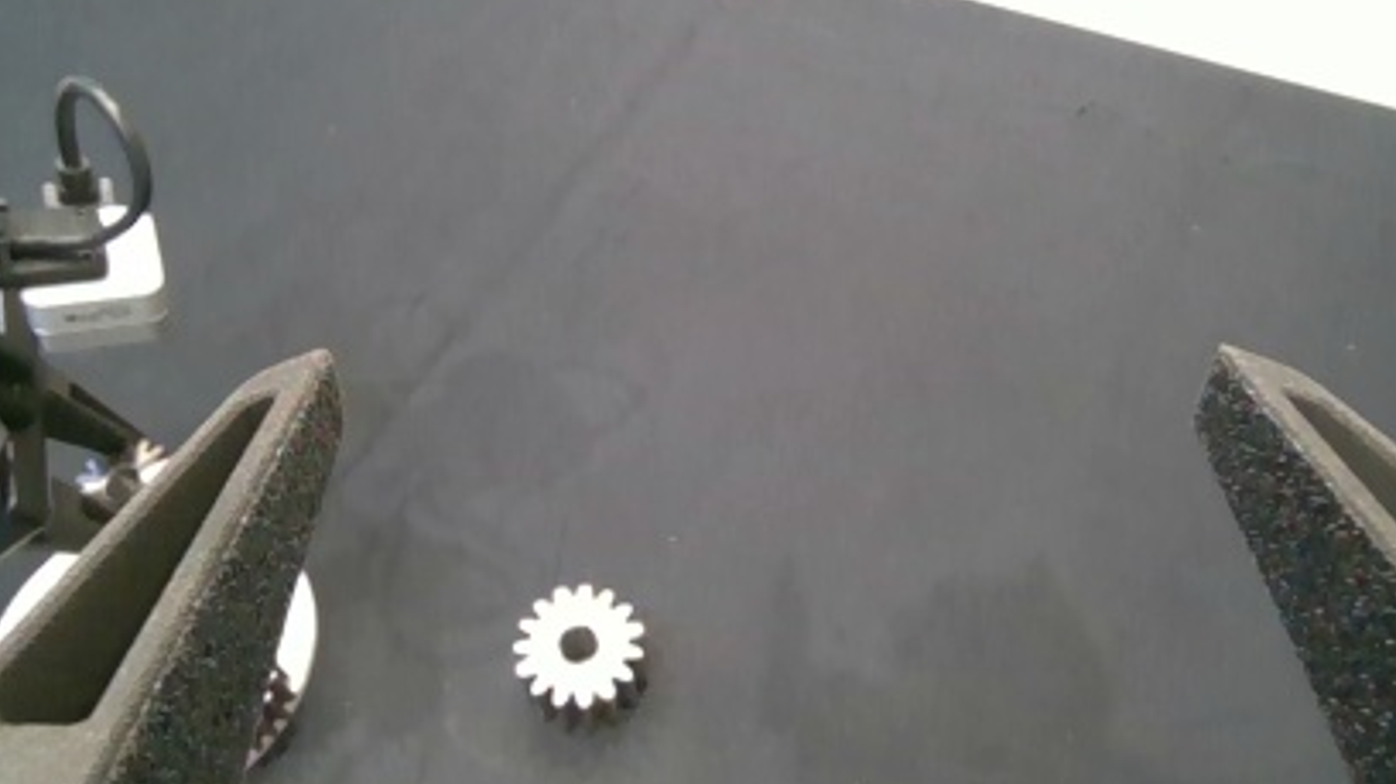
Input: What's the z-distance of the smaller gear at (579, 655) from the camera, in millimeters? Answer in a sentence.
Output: From the viewpoint of this photo, the smaller gear at (579, 655) is 453 mm away.
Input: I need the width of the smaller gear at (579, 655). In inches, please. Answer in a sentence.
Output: In reality, the smaller gear at (579, 655) is 1.9 in wide.
